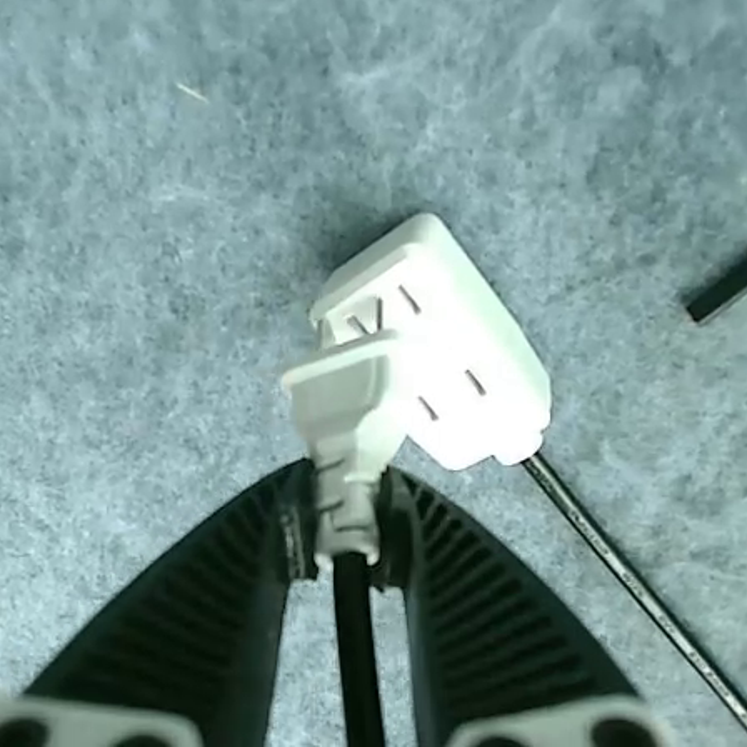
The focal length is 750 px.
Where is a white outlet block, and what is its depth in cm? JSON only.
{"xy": [482, 384], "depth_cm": 14.9}
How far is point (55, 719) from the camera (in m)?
0.070
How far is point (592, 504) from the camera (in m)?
0.180
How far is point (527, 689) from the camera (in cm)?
7.9
